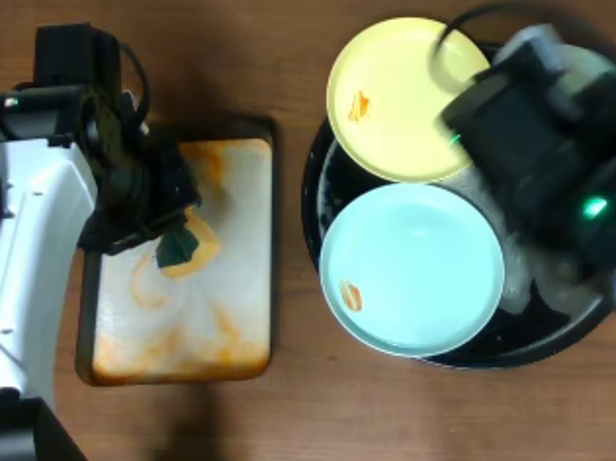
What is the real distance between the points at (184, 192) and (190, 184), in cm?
0.8
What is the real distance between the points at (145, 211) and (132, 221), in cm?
1.4
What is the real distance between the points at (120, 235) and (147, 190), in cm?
5.0
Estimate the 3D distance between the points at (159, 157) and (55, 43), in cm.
13.7
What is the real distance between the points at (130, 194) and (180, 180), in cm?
5.8
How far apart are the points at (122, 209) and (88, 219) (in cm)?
6.0
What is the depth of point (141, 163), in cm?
70.3
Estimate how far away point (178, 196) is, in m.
0.727
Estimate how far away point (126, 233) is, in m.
0.725
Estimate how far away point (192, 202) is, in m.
0.724
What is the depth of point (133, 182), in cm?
68.0
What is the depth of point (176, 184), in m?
0.730
